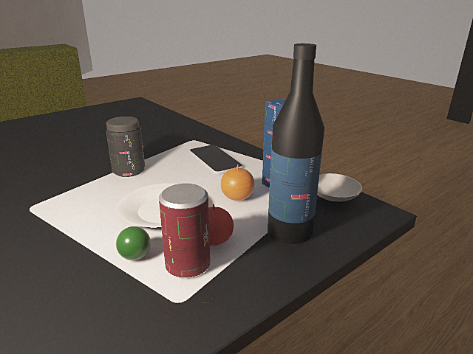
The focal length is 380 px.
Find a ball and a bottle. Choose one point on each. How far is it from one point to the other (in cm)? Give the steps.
Ball: pixel (133, 243), depth ≈ 55.0 cm
Bottle: pixel (295, 155), depth ≈ 54.8 cm
Difference in the image plane ≈ 26.5 cm
Depth difference = 55.0 - 54.8 = 0.2 cm
Total distance = √(difference in the image plane² + depth difference²) = √(26.5² + 0.2²) = 26.5 cm
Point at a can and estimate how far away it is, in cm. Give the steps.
Pixel: (185, 229)
Opposite edges: (183, 183), (186, 278)
Size in the image = √((186 - 183)² + (278 - 183)²) = 95 px
Actual size ≈ 13.2 cm
Distance from the camera = focal length × actual size / size in the image = 380 × 13.2 / 95 = 52.8 cm
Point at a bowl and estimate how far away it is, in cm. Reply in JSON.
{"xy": [338, 187], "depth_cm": 78.2}
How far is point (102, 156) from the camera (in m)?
0.928
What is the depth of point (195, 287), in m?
0.526
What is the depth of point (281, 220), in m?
0.603
